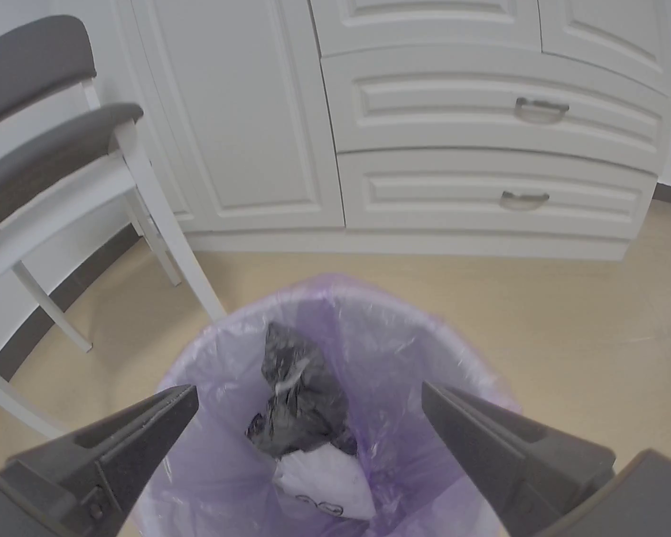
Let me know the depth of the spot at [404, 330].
18.1 cm.
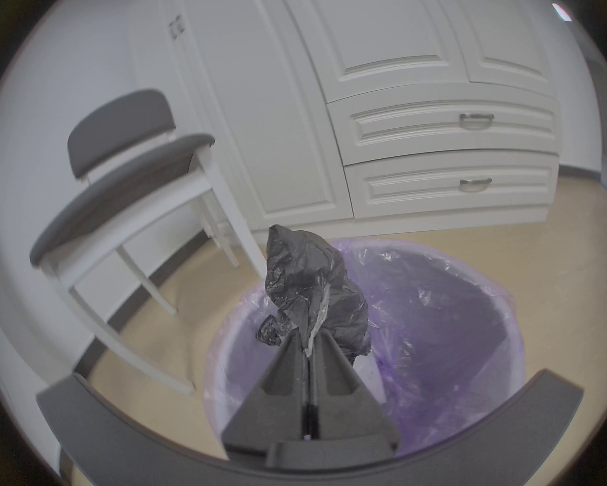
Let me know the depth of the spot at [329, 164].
48.2 cm.
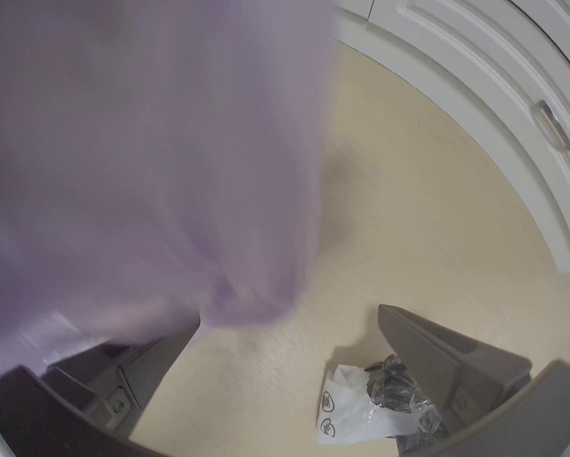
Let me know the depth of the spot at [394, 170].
23.8 cm.
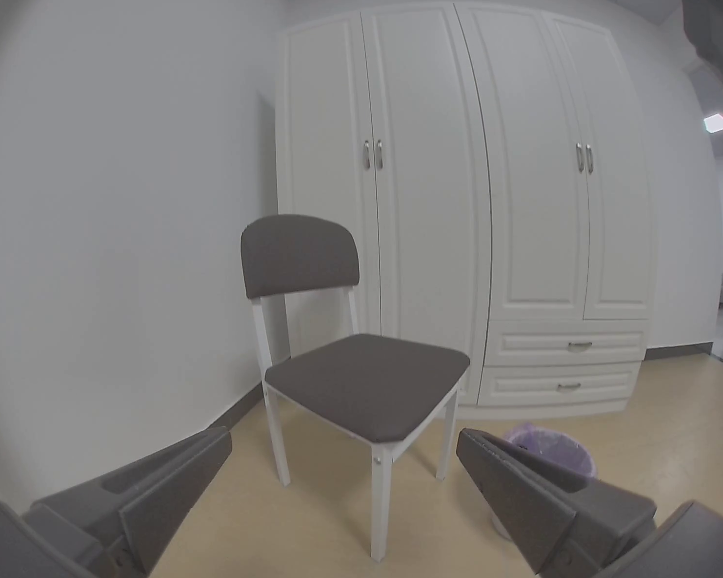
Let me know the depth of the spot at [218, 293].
91.2 cm.
